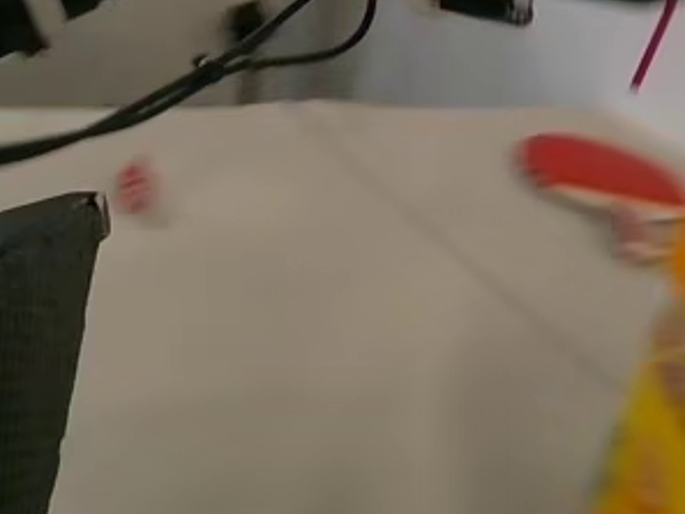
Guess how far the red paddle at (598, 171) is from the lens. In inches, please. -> I'd say 29.3 inches.
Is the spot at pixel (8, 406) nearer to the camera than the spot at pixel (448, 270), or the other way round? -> The spot at pixel (8, 406) is nearer.
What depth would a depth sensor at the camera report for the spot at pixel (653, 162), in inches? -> Depth: 30.7 inches.
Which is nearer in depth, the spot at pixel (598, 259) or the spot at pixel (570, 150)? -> The spot at pixel (598, 259) is closer.
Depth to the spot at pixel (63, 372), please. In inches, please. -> Approximately 3.5 inches.
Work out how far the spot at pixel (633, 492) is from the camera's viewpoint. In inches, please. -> Its depth is about 9.0 inches.
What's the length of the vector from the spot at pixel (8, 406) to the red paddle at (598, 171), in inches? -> roughly 28.1 inches
